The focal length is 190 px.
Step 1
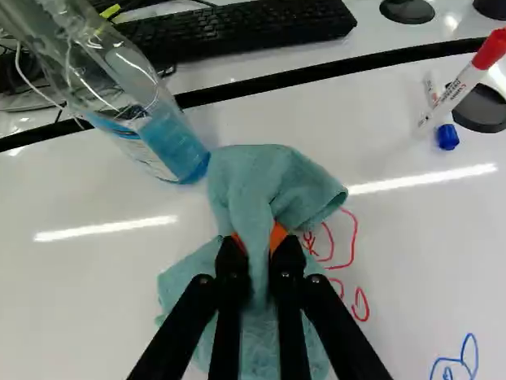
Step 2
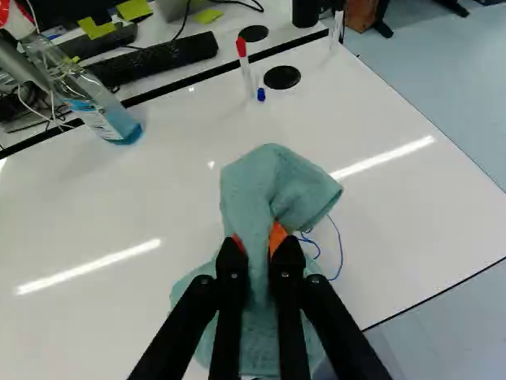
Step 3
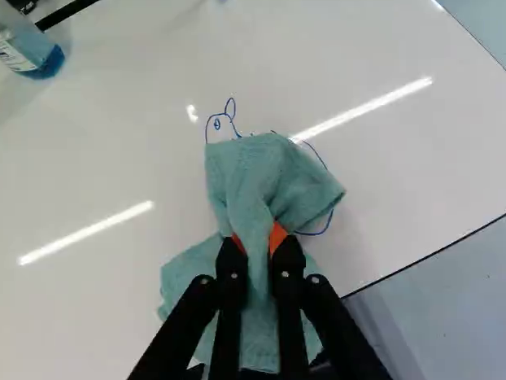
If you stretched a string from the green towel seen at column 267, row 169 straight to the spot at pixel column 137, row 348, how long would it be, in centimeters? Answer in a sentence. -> It comes to 23.3 centimetres.
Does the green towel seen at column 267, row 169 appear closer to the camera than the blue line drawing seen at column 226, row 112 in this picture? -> Yep
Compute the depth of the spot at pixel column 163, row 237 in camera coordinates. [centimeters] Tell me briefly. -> 22.8 centimetres from the camera.
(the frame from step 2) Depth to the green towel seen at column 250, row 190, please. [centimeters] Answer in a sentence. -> Its depth is about 14.4 centimetres.
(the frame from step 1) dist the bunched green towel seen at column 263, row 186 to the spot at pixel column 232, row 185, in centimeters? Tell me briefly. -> Close to 2.2 centimetres.
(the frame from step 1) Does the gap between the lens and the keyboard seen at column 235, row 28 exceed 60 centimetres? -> Nope
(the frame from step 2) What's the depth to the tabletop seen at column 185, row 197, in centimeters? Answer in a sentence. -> I'd estimate 35.9 centimetres.
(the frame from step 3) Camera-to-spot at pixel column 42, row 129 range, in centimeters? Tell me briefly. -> About 29.7 centimetres.
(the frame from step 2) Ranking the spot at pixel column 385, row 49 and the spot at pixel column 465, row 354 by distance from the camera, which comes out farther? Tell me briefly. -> Looks like the spot at pixel column 385, row 49.
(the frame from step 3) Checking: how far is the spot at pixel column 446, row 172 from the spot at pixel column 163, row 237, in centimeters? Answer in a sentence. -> They're about 32.6 centimetres apart.
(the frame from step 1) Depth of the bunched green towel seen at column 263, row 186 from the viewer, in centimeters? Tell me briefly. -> About 14.0 centimetres from the camera.
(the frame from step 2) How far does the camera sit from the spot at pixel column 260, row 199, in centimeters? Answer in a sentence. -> The camera is 14.0 centimetres from the spot at pixel column 260, row 199.
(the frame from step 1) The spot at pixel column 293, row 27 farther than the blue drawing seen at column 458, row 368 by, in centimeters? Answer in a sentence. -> My estimate is 15.7 centimetres.
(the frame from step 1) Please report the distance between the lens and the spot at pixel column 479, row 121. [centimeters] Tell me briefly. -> Somewhere near 22.7 centimetres.
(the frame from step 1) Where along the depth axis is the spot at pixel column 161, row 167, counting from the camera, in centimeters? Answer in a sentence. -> It's about 20.2 centimetres away.
